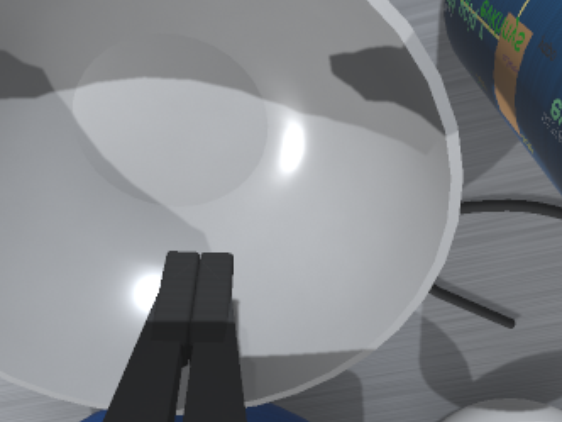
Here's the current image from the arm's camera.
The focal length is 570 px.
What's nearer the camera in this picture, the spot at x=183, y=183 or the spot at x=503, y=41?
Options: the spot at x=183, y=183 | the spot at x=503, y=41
the spot at x=503, y=41
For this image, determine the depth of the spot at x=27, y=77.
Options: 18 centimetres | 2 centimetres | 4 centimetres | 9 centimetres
18 centimetres
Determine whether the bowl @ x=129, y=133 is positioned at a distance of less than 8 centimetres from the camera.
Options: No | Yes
No
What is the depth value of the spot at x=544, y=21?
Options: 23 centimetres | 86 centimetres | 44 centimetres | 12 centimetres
12 centimetres
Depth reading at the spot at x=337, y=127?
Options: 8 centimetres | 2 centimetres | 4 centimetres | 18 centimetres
18 centimetres
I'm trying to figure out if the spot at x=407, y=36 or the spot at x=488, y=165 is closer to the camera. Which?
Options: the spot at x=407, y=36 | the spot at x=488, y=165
the spot at x=407, y=36
